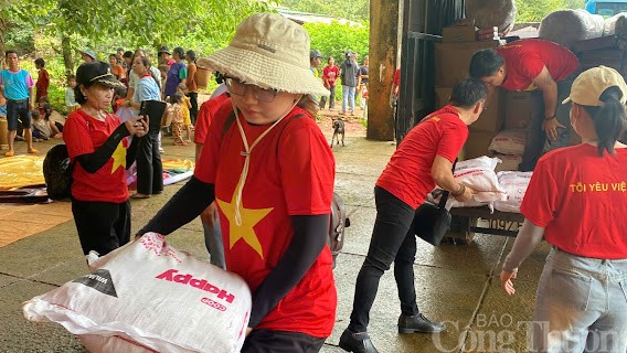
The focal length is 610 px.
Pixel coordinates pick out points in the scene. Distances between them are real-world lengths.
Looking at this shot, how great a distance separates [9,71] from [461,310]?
999 cm

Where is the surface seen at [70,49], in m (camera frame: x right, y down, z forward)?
(-7.27, -3.81, 18.10)

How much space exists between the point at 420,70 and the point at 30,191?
5.48 m

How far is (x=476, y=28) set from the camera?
6.02 meters

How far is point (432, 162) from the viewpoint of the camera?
368cm

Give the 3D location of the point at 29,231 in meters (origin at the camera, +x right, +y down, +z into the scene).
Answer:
(-3.06, 0.59, 6.52)

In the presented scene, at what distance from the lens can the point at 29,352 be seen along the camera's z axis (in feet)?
12.4

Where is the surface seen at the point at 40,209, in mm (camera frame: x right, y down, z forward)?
(-3365, 401, 7453)

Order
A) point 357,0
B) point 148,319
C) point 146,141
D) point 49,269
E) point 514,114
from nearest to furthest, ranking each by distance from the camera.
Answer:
1. point 148,319
2. point 49,269
3. point 514,114
4. point 146,141
5. point 357,0

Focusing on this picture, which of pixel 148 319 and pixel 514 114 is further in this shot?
pixel 514 114

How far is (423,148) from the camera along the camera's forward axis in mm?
3671

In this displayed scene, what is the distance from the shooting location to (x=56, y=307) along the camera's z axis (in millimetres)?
1650

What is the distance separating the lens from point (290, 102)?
194 centimetres

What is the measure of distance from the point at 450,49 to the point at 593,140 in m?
3.52

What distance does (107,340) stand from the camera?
1.70 meters

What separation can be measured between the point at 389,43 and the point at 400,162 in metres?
8.98

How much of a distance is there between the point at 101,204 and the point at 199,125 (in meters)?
0.99

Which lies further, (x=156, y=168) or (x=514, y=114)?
(x=156, y=168)

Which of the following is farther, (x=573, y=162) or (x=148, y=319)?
(x=573, y=162)

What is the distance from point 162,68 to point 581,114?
12.7 metres

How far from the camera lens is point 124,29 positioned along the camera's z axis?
10.7 m

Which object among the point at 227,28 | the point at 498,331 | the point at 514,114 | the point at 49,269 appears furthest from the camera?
the point at 227,28

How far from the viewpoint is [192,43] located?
2951 centimetres
